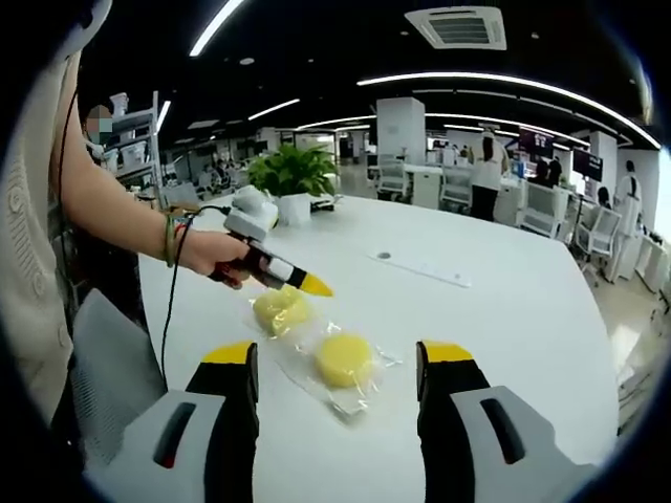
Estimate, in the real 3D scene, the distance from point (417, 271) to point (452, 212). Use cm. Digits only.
283.5
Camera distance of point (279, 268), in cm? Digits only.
29.9
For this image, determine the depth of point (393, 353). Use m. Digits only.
0.314
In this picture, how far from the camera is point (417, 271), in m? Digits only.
0.529
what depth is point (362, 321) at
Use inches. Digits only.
15.4
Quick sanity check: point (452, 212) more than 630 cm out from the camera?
No.
